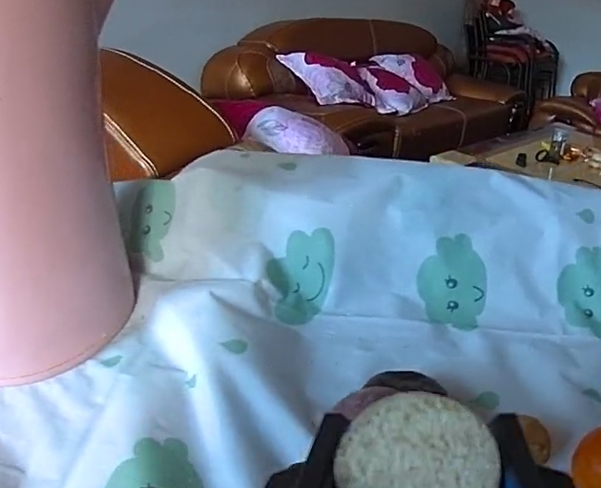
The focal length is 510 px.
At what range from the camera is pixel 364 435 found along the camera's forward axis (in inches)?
3.76

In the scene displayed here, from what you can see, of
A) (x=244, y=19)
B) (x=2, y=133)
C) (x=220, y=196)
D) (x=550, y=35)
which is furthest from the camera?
(x=550, y=35)

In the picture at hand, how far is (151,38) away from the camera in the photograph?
230.9 centimetres

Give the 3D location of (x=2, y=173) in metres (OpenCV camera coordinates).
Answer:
(-0.149, -0.037, 0.218)

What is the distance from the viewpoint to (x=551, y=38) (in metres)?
3.83

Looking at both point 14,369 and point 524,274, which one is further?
point 524,274

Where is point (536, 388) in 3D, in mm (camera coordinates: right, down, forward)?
(119, 74, 233)

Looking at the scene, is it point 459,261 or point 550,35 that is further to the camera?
point 550,35

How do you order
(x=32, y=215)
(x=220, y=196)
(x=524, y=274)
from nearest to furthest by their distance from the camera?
(x=32, y=215), (x=524, y=274), (x=220, y=196)

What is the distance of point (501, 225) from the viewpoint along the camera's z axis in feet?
1.05

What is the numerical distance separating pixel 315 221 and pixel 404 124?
7.226 feet

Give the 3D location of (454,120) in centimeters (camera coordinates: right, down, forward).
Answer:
(82.6, -69.9, 267.5)

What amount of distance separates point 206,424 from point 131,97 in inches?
41.56

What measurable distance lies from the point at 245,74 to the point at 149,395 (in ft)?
7.79

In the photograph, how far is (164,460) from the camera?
0.20m

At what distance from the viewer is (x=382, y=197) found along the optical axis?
331 millimetres

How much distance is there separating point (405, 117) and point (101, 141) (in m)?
2.42

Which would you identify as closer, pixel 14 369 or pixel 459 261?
pixel 14 369

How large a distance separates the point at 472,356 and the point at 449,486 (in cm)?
19.1

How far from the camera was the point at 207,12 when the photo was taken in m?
2.48

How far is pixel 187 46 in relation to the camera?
2474mm

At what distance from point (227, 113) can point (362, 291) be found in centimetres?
118.6

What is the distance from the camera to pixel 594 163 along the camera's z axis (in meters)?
1.79
